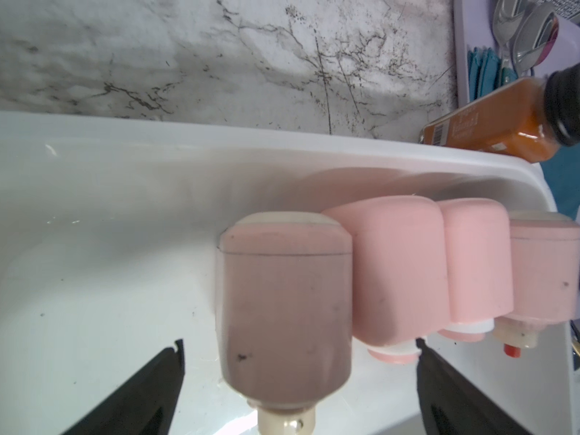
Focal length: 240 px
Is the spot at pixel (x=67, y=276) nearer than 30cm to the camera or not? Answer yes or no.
yes
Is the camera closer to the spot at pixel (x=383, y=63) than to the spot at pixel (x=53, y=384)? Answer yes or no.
no
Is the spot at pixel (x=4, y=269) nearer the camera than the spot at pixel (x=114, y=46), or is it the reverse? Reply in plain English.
Looks like the spot at pixel (x=4, y=269).
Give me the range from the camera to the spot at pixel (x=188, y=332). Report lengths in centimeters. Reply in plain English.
Close to 14.3cm.
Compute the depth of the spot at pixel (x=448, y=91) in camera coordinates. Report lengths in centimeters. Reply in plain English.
23.8cm, roughly.
